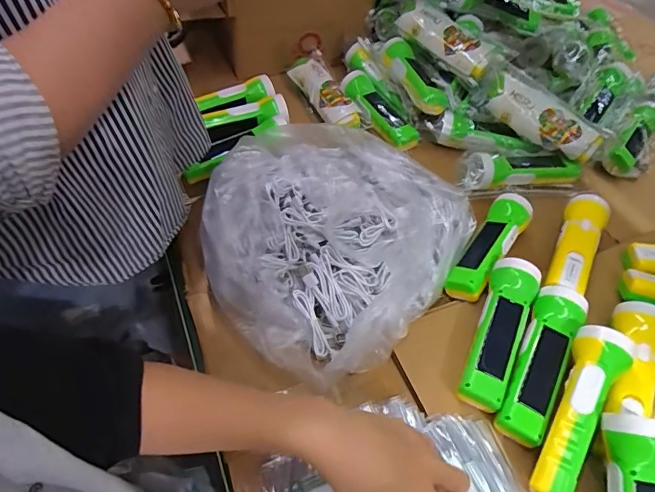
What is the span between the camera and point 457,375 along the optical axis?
46.8 centimetres

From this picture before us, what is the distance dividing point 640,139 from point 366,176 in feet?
1.607

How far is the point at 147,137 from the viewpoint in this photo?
424 mm

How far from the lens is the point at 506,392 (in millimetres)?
433

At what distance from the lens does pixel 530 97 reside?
67.5 centimetres

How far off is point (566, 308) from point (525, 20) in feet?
2.029

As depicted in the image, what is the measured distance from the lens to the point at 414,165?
58.7 cm

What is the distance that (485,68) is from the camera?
71.1 cm

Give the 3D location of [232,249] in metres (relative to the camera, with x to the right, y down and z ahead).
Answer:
(-0.107, 0.004, 0.505)

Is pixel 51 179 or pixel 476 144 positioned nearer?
pixel 51 179

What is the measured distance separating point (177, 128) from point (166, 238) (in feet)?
0.471

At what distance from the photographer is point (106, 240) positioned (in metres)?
0.438

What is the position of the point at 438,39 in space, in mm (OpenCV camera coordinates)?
(183, -340, 741)

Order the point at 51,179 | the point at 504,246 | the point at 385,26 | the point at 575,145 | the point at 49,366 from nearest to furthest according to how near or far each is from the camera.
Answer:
the point at 51,179 → the point at 49,366 → the point at 504,246 → the point at 575,145 → the point at 385,26

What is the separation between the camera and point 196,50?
3.688ft

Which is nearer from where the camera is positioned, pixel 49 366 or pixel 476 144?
pixel 49 366

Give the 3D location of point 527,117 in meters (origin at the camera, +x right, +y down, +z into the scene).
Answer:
(0.301, -0.194, 0.676)

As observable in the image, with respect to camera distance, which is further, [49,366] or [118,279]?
[118,279]

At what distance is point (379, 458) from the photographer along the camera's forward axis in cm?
32.1

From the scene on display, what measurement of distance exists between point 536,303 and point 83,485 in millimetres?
449

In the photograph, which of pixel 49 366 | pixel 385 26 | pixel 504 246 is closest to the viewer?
pixel 49 366

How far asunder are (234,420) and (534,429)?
10.75 inches

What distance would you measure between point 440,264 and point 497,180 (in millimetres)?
217
